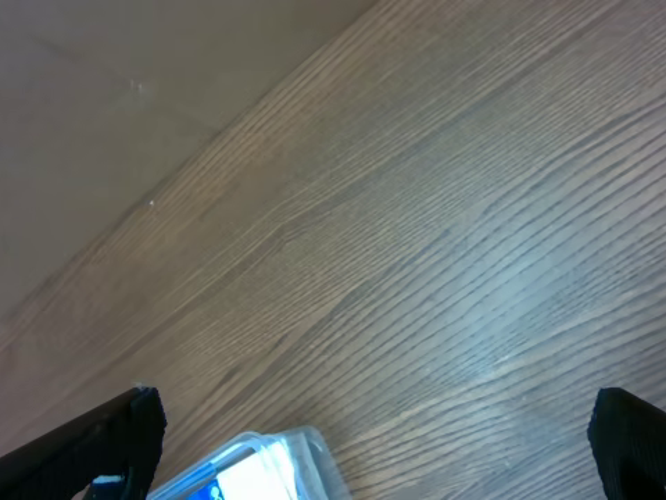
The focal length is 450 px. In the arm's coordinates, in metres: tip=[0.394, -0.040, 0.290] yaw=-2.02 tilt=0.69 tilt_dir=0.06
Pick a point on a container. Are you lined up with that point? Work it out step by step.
Container: at (264, 464)
Where the gripper would land if lowered straight down: (509, 347)
Error right in the image ≈ -0.206 m
Error up in the image ≈ -0.104 m
Image right, in the arm's axes = (cos(yaw), sin(yaw)) = (cos(-2.02), sin(-2.02)) = (-0.434, -0.901)
Image up, in the arm's axes = (-sin(yaw), cos(yaw)) = (0.901, -0.434)
Move = error right × image right + error up × image up = -0.206 × (-0.434, -0.901) + (-0.104) × (0.901, -0.434) = (-0.004, 0.231) m
New position = tip + move = (0.394, -0.040) + (-0.004, 0.231) = (0.390, 0.191) m
Distance to move = √((-0.004)² + 0.231²) = 0.231 m
Lined up (within 0.02 m)? 0.231 ≥ 0.02, so no
